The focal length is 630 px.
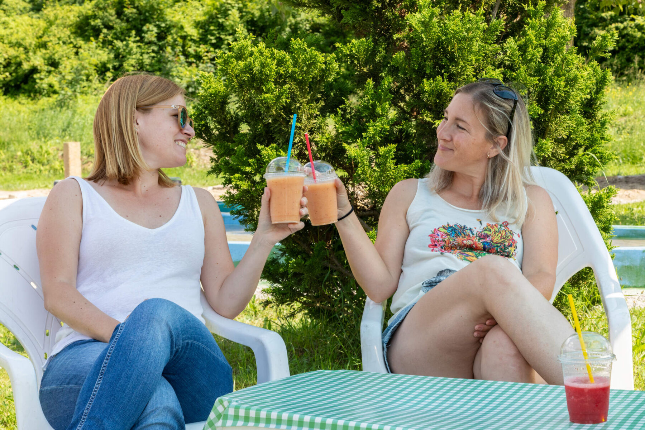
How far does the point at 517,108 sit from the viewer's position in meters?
2.64

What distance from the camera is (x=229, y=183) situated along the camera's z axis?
129 inches

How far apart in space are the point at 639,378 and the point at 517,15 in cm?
198

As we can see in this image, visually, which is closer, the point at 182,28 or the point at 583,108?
the point at 583,108

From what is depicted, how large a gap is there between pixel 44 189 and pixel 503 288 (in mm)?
10837

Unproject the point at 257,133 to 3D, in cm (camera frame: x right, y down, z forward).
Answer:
(-34, -42, 326)

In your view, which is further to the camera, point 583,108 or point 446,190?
point 583,108

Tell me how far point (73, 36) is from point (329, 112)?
1866cm

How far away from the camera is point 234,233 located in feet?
30.8

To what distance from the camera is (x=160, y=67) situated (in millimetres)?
18266

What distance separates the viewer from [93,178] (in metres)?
2.33

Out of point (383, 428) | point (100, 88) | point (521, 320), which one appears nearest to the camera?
point (383, 428)

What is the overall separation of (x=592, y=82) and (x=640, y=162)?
31.2 ft

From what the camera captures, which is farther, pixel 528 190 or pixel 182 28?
pixel 182 28

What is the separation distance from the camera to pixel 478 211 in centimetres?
255

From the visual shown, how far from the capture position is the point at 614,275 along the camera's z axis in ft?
8.09

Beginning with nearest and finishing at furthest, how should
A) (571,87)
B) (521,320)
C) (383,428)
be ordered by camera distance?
1. (383,428)
2. (521,320)
3. (571,87)

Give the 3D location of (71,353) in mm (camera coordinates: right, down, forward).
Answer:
(-781, 433, 1966)

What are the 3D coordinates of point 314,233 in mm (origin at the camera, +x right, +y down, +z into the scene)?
(-42, 99, 3322)

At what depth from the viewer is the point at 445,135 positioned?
255 centimetres

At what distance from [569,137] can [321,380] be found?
91.2 inches

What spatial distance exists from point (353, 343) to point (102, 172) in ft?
5.63

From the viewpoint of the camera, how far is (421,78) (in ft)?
10.3
